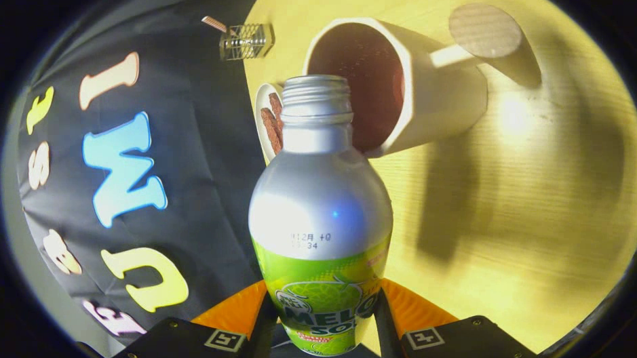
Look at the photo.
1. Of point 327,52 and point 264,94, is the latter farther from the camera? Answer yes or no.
yes
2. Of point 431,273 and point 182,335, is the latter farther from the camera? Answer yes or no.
no
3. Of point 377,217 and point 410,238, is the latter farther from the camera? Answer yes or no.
yes
